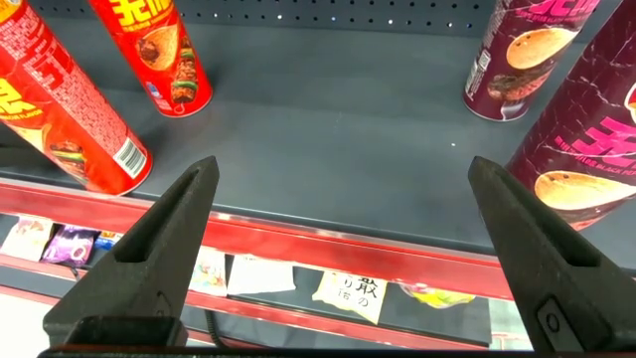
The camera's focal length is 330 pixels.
Between the spot at pixel (596, 111) and the spot at pixel (271, 211), the one that comes first in depth is the spot at pixel (596, 111).
The spot at pixel (360, 268) is at a depth of 0.286 metres.
The distance separating the spot at pixel (360, 268) and the spot at pixel (151, 190) is roughly 0.207 metres.
Along the camera's viewing axis, the spot at pixel (151, 190) is 0.311 metres out.
The camera depth at the spot at pixel (452, 134) is 0.323 metres.
Taking the spot at pixel (579, 303) as the reference, the spot at pixel (399, 164) is farther away by 0.237 metres.
